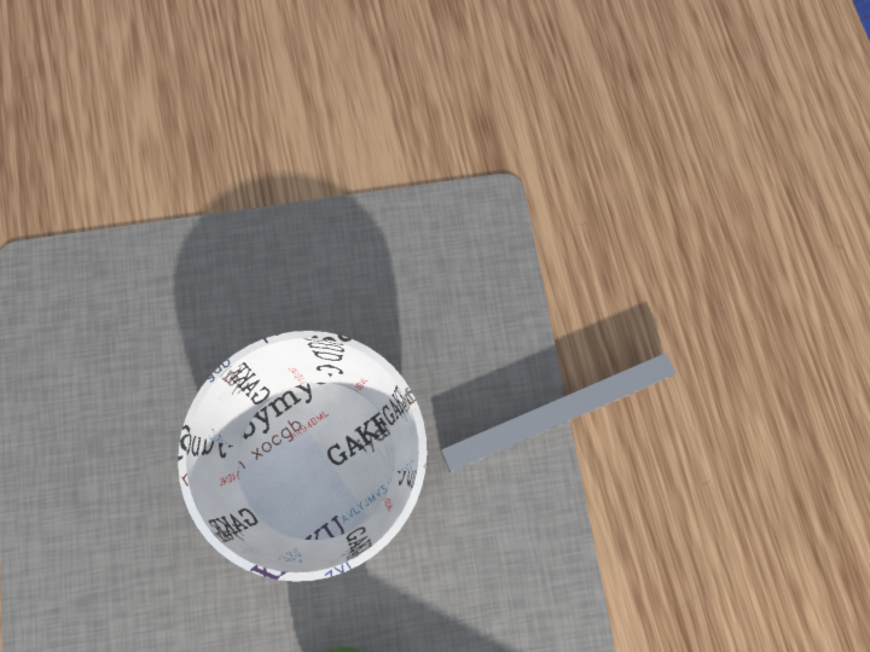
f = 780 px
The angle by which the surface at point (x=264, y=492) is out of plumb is 90 degrees.
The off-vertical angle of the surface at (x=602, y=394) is 90 degrees.
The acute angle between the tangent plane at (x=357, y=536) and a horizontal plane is 66 degrees.
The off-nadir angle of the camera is 14 degrees.
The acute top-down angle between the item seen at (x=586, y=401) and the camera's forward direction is 65 degrees.
